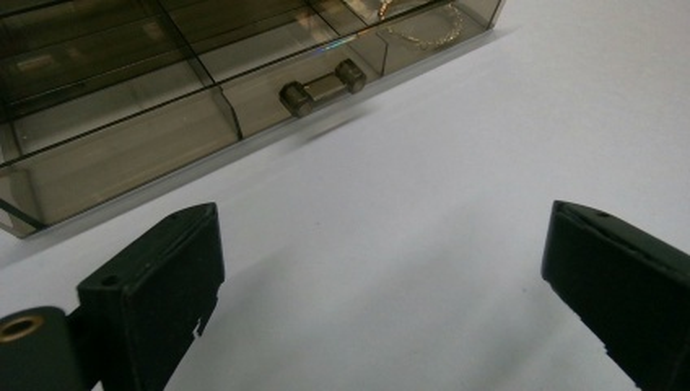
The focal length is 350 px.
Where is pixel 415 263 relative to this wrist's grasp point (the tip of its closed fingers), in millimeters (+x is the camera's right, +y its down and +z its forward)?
(15, 16, 8)

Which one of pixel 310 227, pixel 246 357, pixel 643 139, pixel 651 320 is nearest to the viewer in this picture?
pixel 651 320

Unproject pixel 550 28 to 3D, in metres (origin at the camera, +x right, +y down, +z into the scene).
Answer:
(0.117, -0.096, 0.200)

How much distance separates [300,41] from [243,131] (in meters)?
0.07

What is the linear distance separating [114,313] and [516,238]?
12.3cm

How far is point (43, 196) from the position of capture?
0.362 ft

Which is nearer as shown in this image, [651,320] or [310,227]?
[651,320]

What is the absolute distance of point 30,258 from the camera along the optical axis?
0.12 metres

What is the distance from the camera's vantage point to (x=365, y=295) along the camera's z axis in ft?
0.38

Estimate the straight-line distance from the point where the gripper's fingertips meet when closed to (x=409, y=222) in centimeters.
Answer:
2.2

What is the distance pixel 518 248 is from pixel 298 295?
0.260 feet

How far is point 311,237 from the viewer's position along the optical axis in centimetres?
12.5

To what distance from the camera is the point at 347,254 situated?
0.12 m

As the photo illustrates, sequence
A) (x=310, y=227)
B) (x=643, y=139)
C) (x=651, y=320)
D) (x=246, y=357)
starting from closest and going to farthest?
(x=651, y=320) < (x=246, y=357) < (x=310, y=227) < (x=643, y=139)

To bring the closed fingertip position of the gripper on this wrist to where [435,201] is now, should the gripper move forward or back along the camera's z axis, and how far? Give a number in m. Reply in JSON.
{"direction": "forward", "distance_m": 0.022}

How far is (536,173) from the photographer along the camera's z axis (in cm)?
14.5

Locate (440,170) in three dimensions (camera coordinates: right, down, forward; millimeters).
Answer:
(38, -10, 143)

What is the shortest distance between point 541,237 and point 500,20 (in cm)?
13.8

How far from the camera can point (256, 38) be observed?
179mm

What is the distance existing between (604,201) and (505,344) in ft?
0.25

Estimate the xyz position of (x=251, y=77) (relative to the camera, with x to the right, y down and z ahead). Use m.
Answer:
(-0.032, -0.041, 0.121)

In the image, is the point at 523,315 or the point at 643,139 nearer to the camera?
the point at 523,315

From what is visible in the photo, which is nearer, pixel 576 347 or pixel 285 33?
pixel 576 347

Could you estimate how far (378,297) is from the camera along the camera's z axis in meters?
0.12

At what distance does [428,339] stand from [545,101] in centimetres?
12.8

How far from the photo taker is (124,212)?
126 millimetres

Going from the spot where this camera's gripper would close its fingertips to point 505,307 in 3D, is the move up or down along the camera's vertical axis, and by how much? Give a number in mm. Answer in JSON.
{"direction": "down", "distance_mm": 29}
